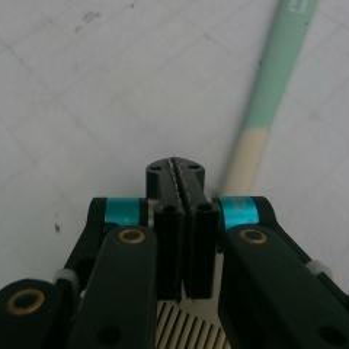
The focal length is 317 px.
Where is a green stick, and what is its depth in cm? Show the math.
Location: (273, 75)
Edge pixels: (252, 91), (281, 101)
Span in the image = sqrt((281 - 252)^2 + (101 - 91)^2) = 31 px
Real span: about 1.3 cm
Distance = focal length * real span / span in the image = 317 * 1.3 / 31 = 13.3 cm
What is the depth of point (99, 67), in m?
0.139
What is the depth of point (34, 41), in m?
0.147
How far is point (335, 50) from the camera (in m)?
0.136
